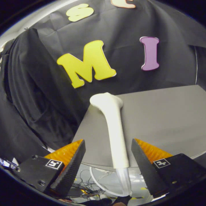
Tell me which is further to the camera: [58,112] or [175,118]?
[58,112]

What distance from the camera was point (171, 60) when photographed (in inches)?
17.72

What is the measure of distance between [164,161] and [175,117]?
18.3cm

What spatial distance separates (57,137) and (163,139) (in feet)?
1.084

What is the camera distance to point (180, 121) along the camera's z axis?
0.165m

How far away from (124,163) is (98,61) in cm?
66.1

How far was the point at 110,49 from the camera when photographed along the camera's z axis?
52.1cm

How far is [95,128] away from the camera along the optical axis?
0.269 m

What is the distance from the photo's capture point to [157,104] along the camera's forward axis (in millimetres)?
254

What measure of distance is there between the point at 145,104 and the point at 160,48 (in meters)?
0.531

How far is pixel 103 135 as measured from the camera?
9.25 inches

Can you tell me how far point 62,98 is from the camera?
27.1 cm

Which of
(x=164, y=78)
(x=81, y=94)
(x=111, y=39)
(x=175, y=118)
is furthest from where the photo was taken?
(x=81, y=94)

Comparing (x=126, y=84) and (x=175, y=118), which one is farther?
(x=126, y=84)

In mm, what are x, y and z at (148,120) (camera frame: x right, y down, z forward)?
(119, 54, 220)

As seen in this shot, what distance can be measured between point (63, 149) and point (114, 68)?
2.110 ft

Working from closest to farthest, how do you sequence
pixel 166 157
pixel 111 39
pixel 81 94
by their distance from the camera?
pixel 166 157 → pixel 111 39 → pixel 81 94

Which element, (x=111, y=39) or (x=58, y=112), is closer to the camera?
(x=58, y=112)

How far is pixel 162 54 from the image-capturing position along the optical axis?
1.474ft

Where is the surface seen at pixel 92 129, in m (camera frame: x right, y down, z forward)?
(-0.033, 0.094, 0.268)

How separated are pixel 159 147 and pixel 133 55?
2.053 ft

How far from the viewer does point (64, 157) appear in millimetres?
83

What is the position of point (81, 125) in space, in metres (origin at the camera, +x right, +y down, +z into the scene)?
(-0.073, 0.089, 0.304)
